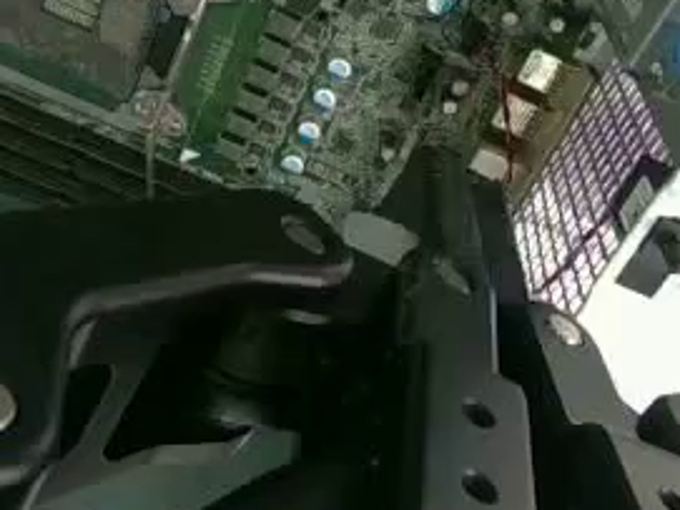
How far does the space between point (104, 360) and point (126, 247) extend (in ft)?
0.037

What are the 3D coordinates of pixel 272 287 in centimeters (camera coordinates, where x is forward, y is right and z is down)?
(10.6, -0.7, 0.3)

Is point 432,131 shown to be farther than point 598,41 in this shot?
Yes

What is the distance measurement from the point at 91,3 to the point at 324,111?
8.8cm

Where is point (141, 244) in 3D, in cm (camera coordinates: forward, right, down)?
(9.9, -1.9, -0.1)

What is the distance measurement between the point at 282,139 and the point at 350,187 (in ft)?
0.103

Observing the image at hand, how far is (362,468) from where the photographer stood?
0.300 ft

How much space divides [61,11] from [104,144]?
51 millimetres

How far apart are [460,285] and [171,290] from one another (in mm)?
41

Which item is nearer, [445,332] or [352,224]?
[445,332]

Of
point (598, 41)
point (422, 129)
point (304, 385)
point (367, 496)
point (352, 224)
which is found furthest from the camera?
point (422, 129)

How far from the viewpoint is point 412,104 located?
35.7 centimetres

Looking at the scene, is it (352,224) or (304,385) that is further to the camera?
(352,224)

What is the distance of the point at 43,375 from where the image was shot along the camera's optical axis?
78 millimetres

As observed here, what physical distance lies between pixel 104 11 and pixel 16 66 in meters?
0.040

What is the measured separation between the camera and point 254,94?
0.353 m

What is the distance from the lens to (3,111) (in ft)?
1.210

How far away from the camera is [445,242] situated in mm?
135

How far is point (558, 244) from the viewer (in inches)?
10.60

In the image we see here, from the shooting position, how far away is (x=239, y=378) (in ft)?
0.357

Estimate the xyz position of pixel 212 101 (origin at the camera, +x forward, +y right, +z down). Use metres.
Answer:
(0.362, -0.046, -0.055)

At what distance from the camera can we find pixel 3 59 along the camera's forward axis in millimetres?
356

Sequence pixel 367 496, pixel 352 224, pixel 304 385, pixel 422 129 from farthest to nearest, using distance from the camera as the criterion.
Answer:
pixel 422 129 → pixel 352 224 → pixel 304 385 → pixel 367 496
